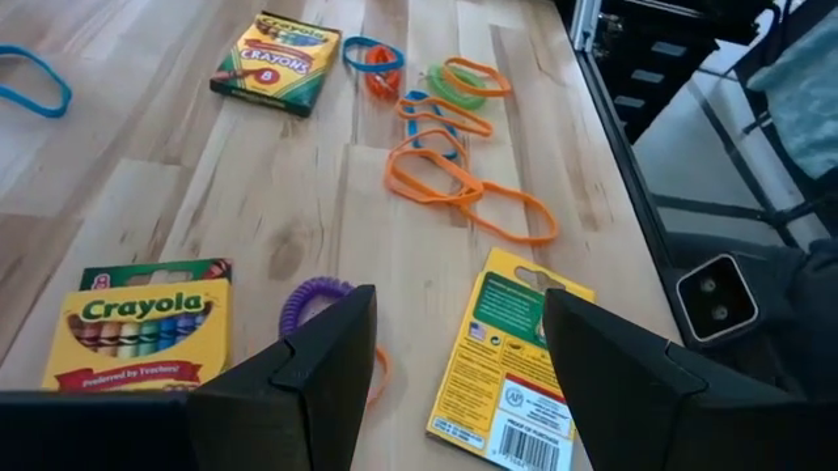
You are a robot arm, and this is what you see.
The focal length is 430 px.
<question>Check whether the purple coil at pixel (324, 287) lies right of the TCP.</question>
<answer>no</answer>
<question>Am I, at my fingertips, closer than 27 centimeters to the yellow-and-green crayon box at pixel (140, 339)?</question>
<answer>yes</answer>
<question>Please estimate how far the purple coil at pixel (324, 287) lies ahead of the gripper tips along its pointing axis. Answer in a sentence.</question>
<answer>The fingertips would come level with the purple coil at pixel (324, 287) after a forward move of 0.111 meters.</answer>
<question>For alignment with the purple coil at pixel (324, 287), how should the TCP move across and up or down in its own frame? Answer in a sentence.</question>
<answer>Aligning the claw with the purple coil at pixel (324, 287) in the gripper's frame takes 0.063 meters to the left and 0.048 meters down.</answer>
